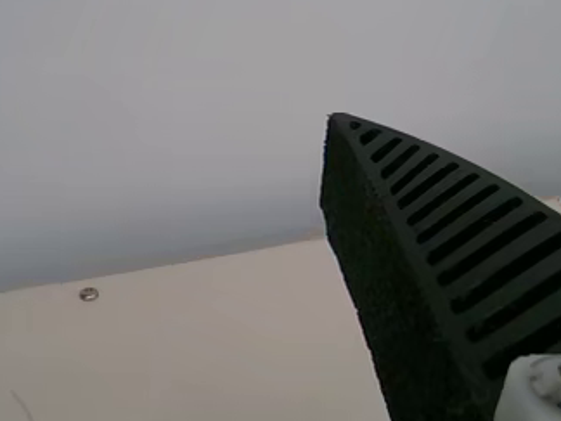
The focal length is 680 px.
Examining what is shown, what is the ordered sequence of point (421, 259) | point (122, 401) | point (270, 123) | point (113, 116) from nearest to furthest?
point (421, 259), point (122, 401), point (113, 116), point (270, 123)

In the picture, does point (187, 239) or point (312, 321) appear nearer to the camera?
point (312, 321)

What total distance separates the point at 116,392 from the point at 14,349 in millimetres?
79

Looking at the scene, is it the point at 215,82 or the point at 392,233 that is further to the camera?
the point at 215,82

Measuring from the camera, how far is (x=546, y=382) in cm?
7.4

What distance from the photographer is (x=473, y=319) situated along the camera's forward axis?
8.9 centimetres

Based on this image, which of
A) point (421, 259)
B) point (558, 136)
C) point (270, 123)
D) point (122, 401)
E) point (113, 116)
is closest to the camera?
point (421, 259)

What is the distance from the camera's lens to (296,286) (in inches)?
21.04

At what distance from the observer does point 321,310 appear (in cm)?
51.3

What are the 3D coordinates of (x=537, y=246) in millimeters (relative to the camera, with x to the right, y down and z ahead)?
(34, 4, 97)

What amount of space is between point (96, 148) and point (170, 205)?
83 mm

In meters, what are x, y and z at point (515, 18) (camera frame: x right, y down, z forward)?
(0.203, -0.169, 0.611)

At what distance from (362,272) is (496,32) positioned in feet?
1.796

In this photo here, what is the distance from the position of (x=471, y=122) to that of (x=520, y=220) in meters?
0.570

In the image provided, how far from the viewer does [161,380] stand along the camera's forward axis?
0.435 m

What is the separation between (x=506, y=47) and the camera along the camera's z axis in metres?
0.622

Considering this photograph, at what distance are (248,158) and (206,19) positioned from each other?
12.6cm

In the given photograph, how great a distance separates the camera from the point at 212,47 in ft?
1.665

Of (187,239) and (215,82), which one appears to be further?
(187,239)

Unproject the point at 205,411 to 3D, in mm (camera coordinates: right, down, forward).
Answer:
(-46, 119, 418)

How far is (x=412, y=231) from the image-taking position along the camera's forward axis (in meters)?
0.102

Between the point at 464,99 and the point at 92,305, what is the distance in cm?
37.4

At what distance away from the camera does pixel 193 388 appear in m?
0.431
